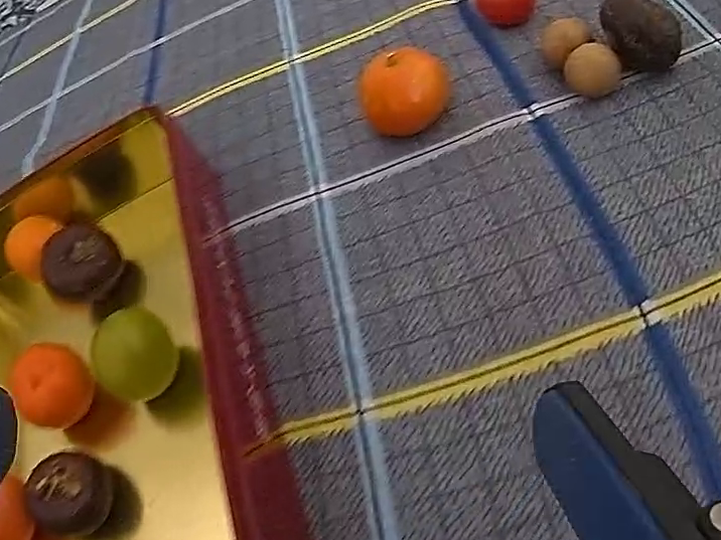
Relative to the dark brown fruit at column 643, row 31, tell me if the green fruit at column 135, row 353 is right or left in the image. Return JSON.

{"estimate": "left"}

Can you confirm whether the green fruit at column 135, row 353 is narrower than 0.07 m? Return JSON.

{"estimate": true}

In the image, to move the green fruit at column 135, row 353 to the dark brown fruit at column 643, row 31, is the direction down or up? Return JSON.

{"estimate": "up"}

